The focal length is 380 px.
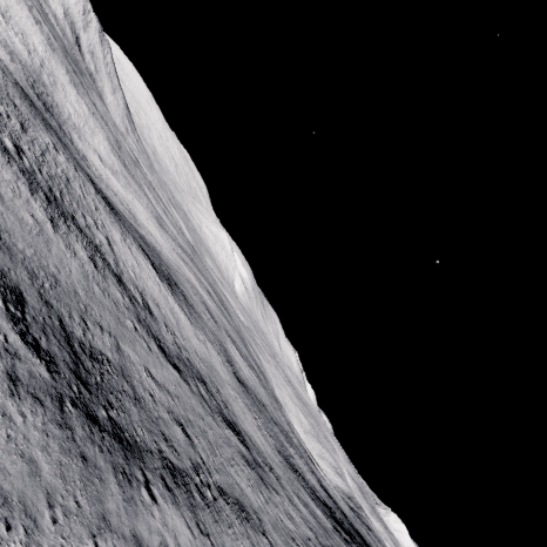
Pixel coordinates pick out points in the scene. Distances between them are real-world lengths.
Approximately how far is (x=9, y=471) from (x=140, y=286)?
26.3 metres

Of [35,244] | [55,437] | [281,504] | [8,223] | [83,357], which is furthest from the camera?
[281,504]

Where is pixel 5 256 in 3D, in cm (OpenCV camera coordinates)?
(-1110, -58, 1654)

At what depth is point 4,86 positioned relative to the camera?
111 ft

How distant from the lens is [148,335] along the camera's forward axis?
27648 millimetres

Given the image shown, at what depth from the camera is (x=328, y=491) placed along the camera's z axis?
226 feet

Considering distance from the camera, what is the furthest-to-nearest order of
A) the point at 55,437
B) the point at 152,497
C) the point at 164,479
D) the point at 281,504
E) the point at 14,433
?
the point at 281,504 > the point at 164,479 > the point at 152,497 > the point at 55,437 > the point at 14,433

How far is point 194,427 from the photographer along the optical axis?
22.8 m

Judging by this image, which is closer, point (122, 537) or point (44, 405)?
point (122, 537)

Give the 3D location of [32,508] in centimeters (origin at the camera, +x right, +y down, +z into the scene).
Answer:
(-573, 565, 885)

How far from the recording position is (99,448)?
1283 centimetres

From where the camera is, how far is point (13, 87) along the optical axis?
36.8 metres

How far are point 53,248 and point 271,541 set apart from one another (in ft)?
69.2

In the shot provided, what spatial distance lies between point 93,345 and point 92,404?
14.8 feet

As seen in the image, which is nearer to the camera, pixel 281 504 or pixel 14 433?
pixel 14 433

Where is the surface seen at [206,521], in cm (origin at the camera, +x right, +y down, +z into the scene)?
(-296, 1098, 1579)

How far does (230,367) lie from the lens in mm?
54128

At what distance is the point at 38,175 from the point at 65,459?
22.6 m

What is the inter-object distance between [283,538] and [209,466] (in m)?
8.33

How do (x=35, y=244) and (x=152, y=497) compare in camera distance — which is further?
(x=35, y=244)

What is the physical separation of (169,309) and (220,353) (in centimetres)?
1531

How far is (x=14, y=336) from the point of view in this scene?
13281mm

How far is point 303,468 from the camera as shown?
55573mm
